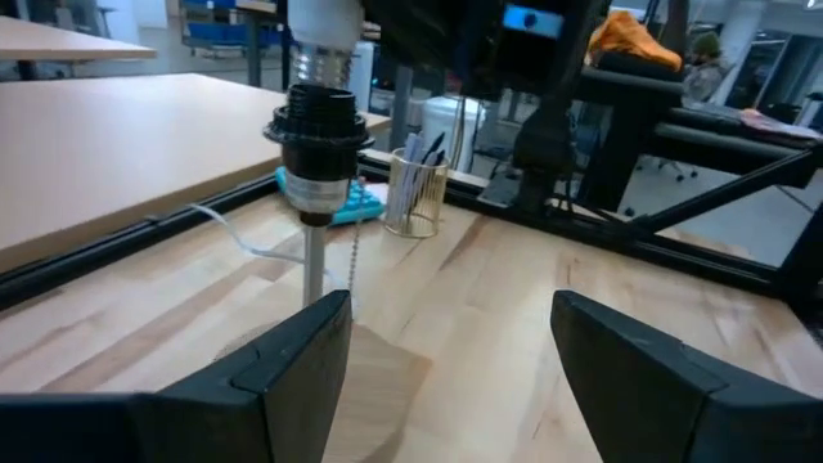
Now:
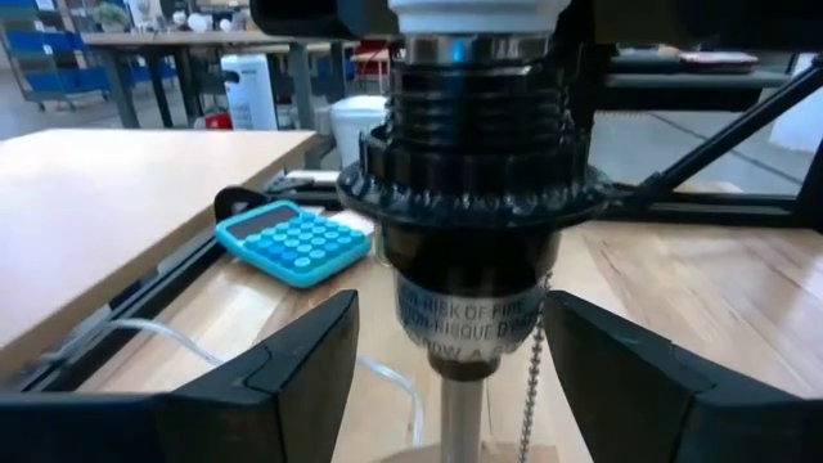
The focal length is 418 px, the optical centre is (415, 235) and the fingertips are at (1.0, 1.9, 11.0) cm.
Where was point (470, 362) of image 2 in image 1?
[317, 212]
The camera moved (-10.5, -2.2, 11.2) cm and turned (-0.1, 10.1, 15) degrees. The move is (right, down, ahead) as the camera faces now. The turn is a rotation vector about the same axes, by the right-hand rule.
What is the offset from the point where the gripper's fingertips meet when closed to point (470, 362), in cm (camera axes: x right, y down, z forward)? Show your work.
Match in image 1: (317, 212)
Lens distortion: small
With the camera's turn undone = (317, 212) rotated by (0.1, -10.1, -15) degrees = (233, 248)
Disparity in x = 233 - 470 = -237 px
Pixels from centre = 233 - 415 = -182 px
Depth = (focal length · move right - pixels from centre · move ahead) / disparity = (418 · (-10.5) - (-182) · 11.2) / (-237) = (-4389 - (-2038.4)) / (-237) = -2350.6 / (-237) = 9.9 cm
Right of the camera = (x - centre x) · depth / focal length = (470 - 415) · 9.9 / 418 = 1.3 cm
Down from the camera = (y - centre y) · depth / focal length = (362 - 235) · 9.9 / 418 = 3.0 cm
Offset = (right, down, depth) - fingertips = (1.3, 3.0, 9.9) - (1.0, 1.9, 11.0) = (0.3, 1.1, -1.1) cm
Would the fingertips close on that exact spot? yes
